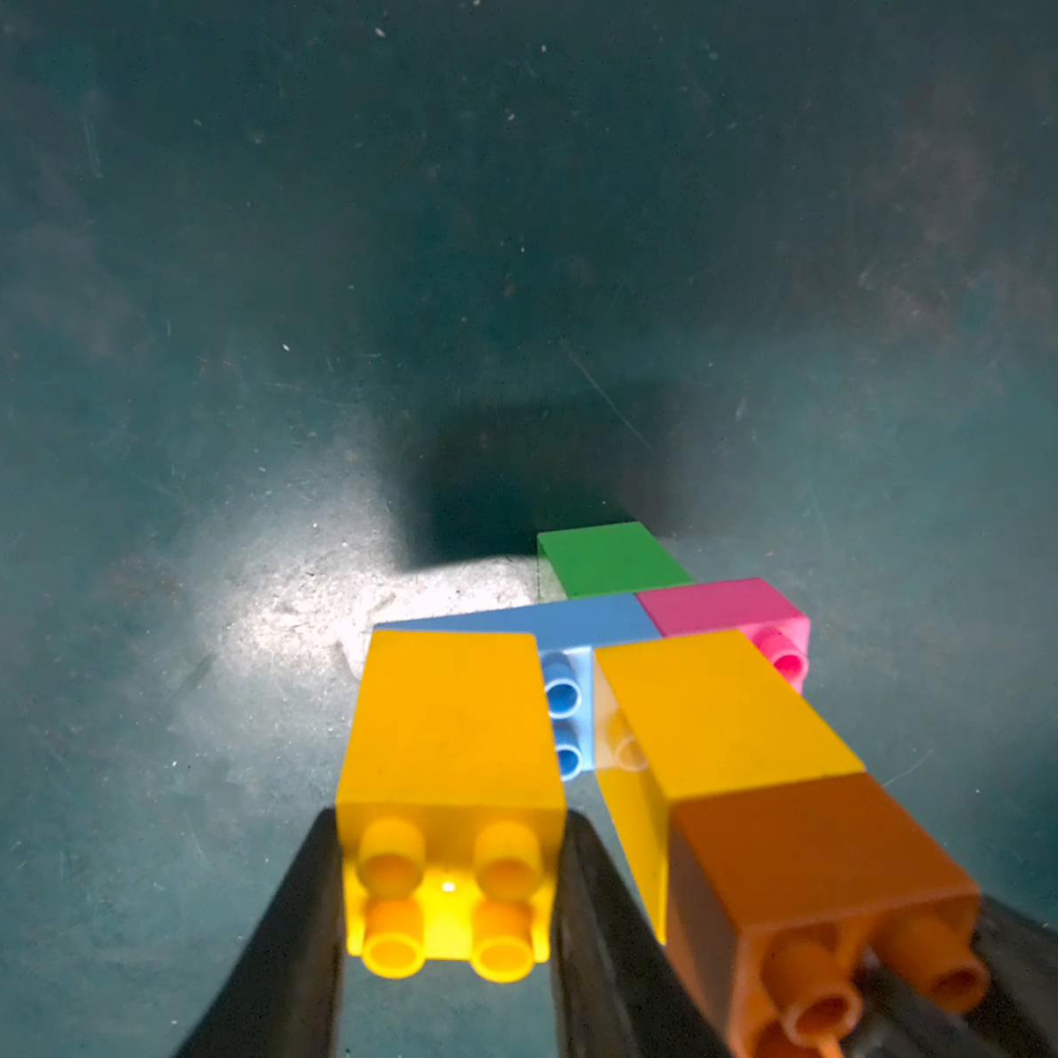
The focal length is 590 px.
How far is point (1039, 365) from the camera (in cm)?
16.5
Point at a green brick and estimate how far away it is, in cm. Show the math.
Pixel: (604, 560)
Edge pixels: (539, 568), (667, 553)
Apparent span = √((667 - 539)² + (568 - 553)²) = 129 px
Real span ≈ 3.3 cm
Depth = focal length × real span / apparent span = 590 × 3.3 / 129 = 15.1 cm
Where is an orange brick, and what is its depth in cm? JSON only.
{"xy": [809, 875], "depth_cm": 7.6}
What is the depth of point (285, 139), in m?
0.138
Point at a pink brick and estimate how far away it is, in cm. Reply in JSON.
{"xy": [745, 607], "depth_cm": 12.6}
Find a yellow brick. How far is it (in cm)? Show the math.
Pixel: (450, 791)
Edge pixels: (337, 803), (565, 810)
Apparent span = √((565 - 337)² + (810 - 803)²) = 228 px
Real span ≈ 3.2 cm
Depth = focal length × real span / apparent span = 590 × 3.2 / 228 = 8.3 cm
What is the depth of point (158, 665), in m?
0.182
